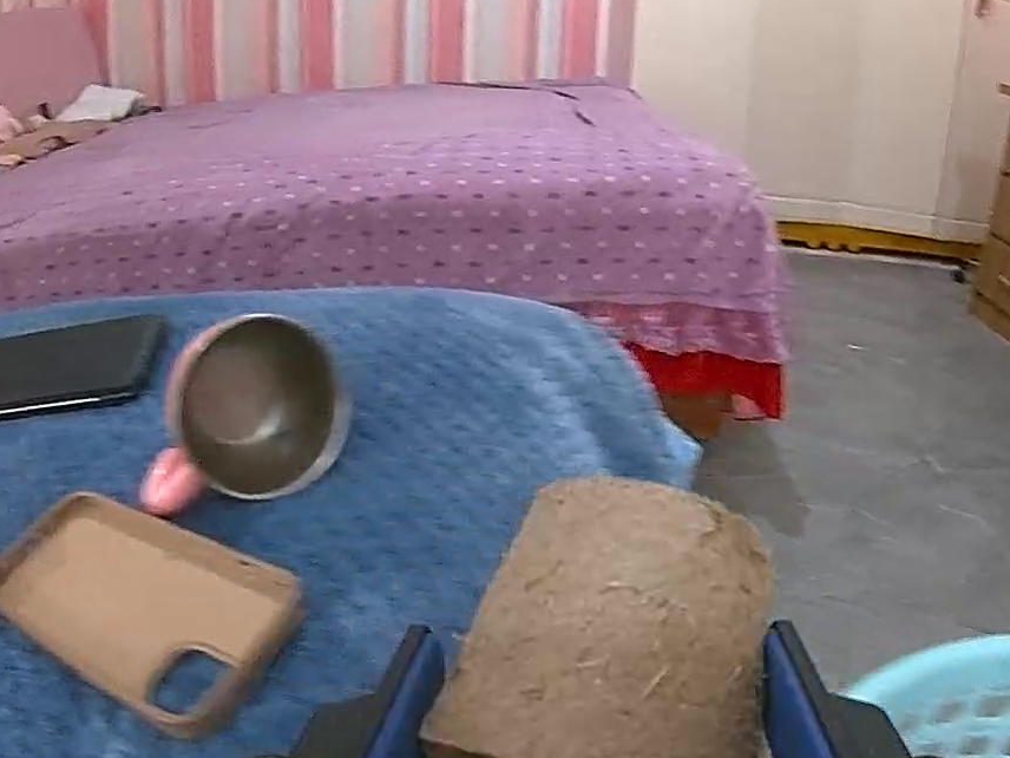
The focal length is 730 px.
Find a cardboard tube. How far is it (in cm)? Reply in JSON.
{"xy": [603, 703], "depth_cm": 9.5}
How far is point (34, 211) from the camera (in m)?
0.918
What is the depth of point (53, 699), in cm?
19.3
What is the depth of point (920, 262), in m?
2.456
